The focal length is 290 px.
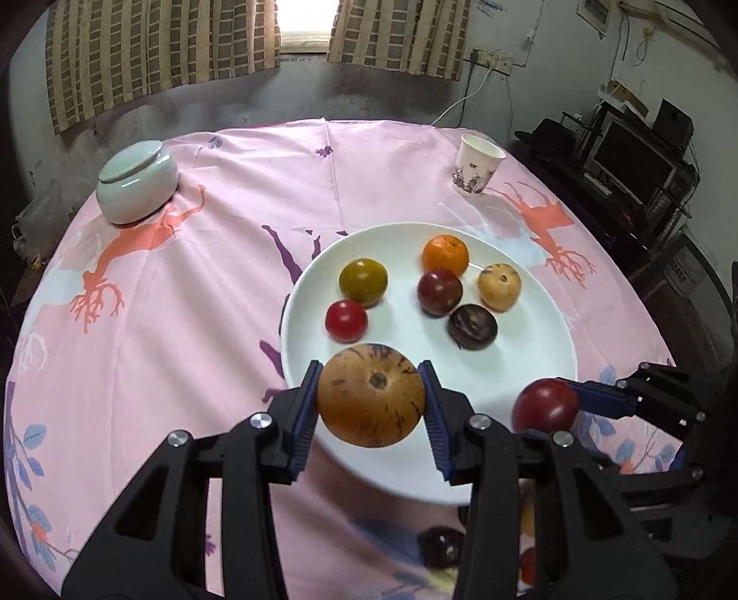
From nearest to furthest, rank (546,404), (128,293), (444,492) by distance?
(546,404)
(444,492)
(128,293)

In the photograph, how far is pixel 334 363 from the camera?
10.4cm

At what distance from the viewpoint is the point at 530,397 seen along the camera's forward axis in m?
0.13

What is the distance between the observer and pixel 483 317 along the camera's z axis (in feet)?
0.76

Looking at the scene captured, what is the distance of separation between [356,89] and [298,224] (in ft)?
2.79

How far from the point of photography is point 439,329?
248 mm

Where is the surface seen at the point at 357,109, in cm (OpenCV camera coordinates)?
(-4.5, -70.9, 90.0)

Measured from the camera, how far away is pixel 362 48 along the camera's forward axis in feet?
2.08

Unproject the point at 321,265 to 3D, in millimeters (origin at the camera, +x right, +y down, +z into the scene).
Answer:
(-40, -29, 239)

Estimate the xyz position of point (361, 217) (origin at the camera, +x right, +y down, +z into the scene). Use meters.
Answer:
(-0.009, -0.100, 0.338)

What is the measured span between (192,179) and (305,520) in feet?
1.45

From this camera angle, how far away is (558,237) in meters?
0.36

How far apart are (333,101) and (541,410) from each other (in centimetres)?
108.6

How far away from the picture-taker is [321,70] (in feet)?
2.43

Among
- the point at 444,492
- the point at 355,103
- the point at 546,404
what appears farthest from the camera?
the point at 355,103

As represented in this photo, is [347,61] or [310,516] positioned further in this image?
[347,61]

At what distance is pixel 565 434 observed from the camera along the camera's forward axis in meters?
0.06

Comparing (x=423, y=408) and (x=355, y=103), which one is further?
(x=355, y=103)

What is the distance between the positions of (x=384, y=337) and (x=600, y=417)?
0.25 metres

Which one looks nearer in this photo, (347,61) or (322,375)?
(322,375)

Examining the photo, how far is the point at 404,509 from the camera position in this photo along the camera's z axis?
0.16 m

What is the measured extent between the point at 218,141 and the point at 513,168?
1.924ft

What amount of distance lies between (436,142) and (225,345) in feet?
1.73
